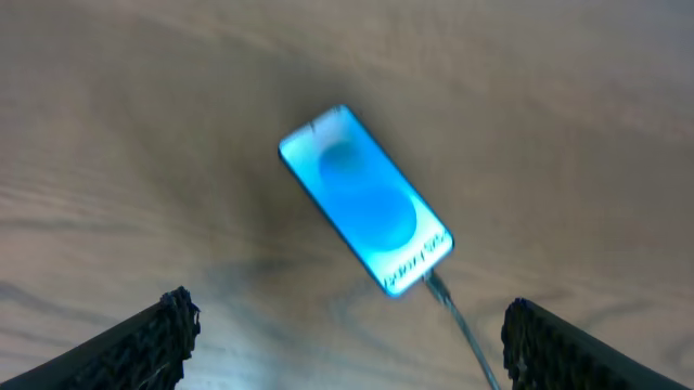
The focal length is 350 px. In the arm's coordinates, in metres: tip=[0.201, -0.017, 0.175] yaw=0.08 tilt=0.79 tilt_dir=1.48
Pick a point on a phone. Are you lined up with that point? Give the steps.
Phone: at (394, 232)
Where the gripper would land if lowered straight down: (305, 314)
Gap right in the image ≈ 0.068 m
Gap up in the image ≈ 0.064 m
Image right, in the arm's axes = (cos(yaw), sin(yaw)) = (cos(0.08), sin(0.08)) = (0.997, 0.080)
Image up, in the arm's axes = (-sin(yaw), cos(yaw)) = (-0.080, 0.997)
Move = gap right × image right + gap up × image up = 0.068 × (0.997, 0.080) + 0.064 × (-0.080, 0.997) = (0.063, 0.069) m
New position = tip + move = (0.201, -0.017) + (0.063, 0.069) = (0.264, 0.052) m
Length of the move = √(0.063² + 0.069²) = 0.093 m
Lined up (within 0.02 m)? 0.093 ≥ 0.02, so no
